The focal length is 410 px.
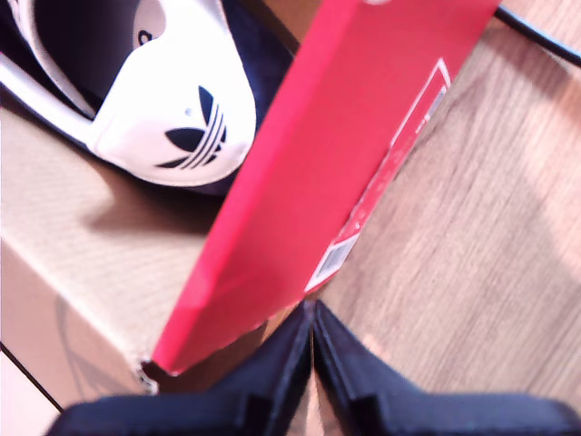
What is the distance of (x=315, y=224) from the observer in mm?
112

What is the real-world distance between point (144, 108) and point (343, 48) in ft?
0.21

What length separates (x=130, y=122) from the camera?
11.2 cm

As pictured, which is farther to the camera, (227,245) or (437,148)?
(437,148)

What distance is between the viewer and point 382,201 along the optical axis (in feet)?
0.58

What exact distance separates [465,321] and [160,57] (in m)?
0.15

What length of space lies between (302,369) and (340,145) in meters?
0.06

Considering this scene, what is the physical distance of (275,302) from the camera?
122mm

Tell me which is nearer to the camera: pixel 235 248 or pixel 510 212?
pixel 235 248

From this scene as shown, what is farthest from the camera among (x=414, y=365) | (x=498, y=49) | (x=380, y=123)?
(x=414, y=365)

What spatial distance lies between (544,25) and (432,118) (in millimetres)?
47

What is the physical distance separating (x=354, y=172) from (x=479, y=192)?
7.1 cm

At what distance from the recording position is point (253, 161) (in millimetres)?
73

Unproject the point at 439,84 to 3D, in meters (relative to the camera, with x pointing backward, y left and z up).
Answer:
(-0.141, -0.048, 0.049)

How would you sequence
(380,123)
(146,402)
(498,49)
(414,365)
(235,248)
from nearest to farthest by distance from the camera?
1. (146,402)
2. (235,248)
3. (380,123)
4. (498,49)
5. (414,365)

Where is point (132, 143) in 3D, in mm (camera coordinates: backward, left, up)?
(-116, 47, 24)

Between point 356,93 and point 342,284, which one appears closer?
point 356,93

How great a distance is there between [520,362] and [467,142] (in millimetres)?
89

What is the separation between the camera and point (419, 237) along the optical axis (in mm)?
172

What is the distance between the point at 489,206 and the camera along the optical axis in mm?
160

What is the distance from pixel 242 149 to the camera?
123 mm

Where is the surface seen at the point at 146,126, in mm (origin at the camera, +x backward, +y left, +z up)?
(-113, 42, 27)

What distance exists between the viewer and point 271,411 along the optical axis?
0.07 meters
